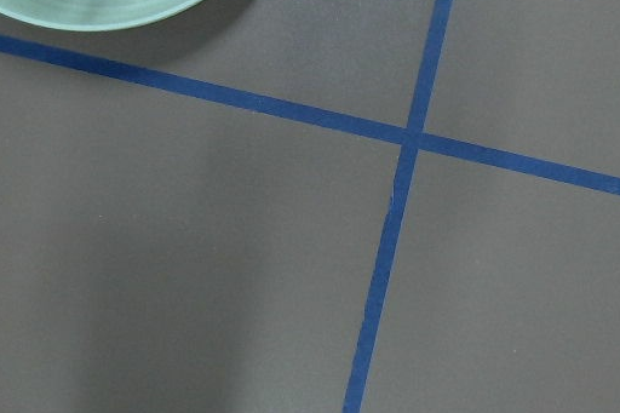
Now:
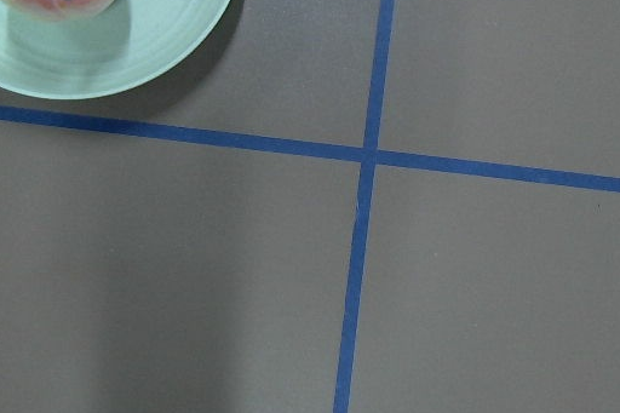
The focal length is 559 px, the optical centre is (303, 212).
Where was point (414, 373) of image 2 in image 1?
[437, 398]
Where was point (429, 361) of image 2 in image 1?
[455, 386]
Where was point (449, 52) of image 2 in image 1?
[520, 27]
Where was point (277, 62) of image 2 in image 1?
[317, 16]
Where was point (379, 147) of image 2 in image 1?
[425, 129]
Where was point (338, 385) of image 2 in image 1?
[346, 403]
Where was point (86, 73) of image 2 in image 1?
[91, 3]
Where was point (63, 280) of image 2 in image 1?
[38, 244]
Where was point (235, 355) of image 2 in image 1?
[230, 354]
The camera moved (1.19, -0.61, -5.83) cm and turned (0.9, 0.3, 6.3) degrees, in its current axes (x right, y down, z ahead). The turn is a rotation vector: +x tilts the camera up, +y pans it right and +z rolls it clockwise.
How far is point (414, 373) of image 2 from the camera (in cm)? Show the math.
Match in image 1: (437, 398)
Lens distortion: small
Corrected for the turn = (437, 398) rotated by (-0.9, -0.3, -6.3) degrees = (455, 392)
Shift in x = 455 − 414 = 41 px
Pixels from centre = 455 − 303 = 152 px
Depth = (focal length × move right − pixels from centre × move ahead) / shift = (559 × 1.19 − 152 × (-5.83)) / 41 = (665.21 − (-886.16)) / 41 = 1551.37 / 41 = 37.8 cm
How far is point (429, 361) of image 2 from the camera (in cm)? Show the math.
Match in image 1: (455, 386)
Lens distortion: small
Corrected for the turn = (455, 386) rotated by (-0.9, -0.3, -6.3) degrees = (471, 378)
Shift in x = 471 − 429 = 42 px
Pixels from centre = 471 − 303 = 168 px
Depth = (focal length × move right − pixels from centre × move ahead) / shift = (559 × 1.19 − 168 × (-5.83)) / 42 = (665.21 − (-979.44)) / 42 = 1644.65 / 42 = 39.2 cm
